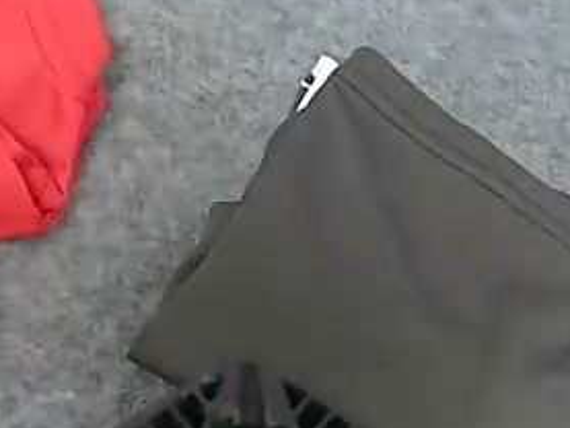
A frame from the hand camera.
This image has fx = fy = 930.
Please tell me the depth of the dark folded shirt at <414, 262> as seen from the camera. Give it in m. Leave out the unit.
0.352
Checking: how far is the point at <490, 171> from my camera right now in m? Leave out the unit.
0.376
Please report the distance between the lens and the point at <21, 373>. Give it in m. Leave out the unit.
0.318
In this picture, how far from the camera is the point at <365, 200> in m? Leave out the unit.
0.354
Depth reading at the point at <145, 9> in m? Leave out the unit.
0.401
